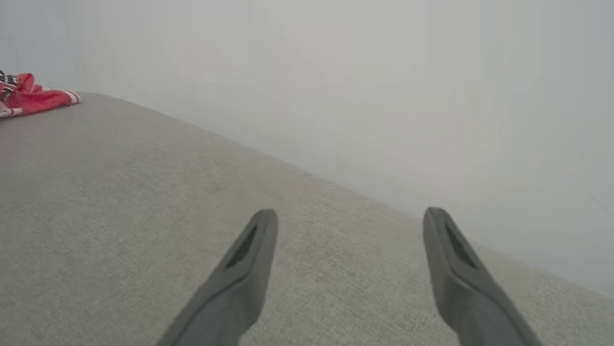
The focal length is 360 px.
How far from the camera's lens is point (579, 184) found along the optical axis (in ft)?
1.227

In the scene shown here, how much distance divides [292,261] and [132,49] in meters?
0.596

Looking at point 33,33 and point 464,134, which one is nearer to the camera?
point 464,134

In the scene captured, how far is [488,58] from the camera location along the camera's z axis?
0.372 meters

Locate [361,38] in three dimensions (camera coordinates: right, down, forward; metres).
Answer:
(0.067, -0.168, 0.439)

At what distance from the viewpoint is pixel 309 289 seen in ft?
0.792

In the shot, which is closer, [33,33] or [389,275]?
[389,275]

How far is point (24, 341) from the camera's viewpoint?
0.659 feet

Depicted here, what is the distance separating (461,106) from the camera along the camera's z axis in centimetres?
40.9

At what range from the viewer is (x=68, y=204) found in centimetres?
29.8

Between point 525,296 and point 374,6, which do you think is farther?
point 374,6

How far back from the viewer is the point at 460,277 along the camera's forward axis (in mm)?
77

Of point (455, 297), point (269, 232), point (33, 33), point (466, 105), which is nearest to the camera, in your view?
point (455, 297)

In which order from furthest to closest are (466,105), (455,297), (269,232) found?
1. (466,105)
2. (269,232)
3. (455,297)

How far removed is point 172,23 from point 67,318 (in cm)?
51.3

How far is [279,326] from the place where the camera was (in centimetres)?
21.7

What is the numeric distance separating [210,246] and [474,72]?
327 mm

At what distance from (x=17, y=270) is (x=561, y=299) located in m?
0.380

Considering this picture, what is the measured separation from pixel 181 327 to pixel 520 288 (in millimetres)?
280

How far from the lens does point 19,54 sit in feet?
2.739

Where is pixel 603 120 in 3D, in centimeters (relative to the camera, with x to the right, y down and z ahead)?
(30.5, -5.4, 33.8)

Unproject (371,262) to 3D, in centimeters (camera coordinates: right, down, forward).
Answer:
(4.9, 6.8, 27.1)

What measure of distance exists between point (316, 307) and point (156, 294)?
97mm
